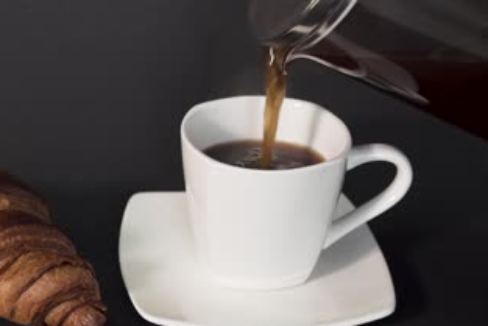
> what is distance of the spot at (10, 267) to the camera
0.862 metres
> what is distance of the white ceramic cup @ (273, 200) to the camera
0.872 metres
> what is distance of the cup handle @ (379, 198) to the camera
0.910 metres
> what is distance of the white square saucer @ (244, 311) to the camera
0.885 metres
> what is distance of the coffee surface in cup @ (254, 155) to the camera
0.919 metres
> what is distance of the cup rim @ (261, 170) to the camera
0.862 metres
